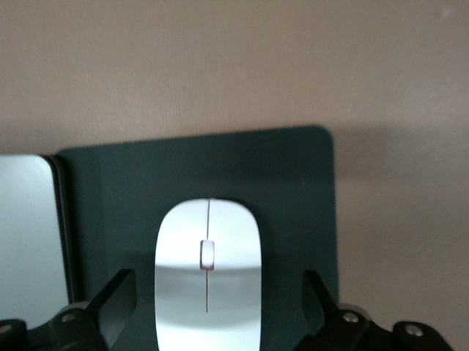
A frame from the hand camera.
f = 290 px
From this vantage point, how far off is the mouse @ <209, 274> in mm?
151mm.
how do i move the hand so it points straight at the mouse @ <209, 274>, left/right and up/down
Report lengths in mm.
Left 4mm, then up 12mm.
